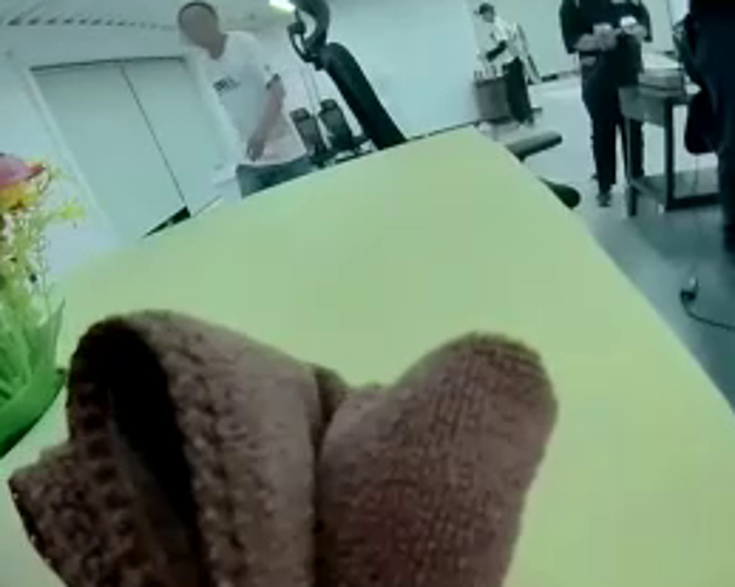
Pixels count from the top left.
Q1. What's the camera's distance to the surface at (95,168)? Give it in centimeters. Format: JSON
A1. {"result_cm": 365.6}

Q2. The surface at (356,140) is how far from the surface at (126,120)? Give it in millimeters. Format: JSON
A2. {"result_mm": 3432}

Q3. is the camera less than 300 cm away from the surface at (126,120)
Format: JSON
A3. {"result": false}

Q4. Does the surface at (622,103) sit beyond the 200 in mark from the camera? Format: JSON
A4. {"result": false}

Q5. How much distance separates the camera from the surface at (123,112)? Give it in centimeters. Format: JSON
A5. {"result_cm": 421.8}

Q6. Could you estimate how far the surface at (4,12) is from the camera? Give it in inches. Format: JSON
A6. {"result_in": 93.9}

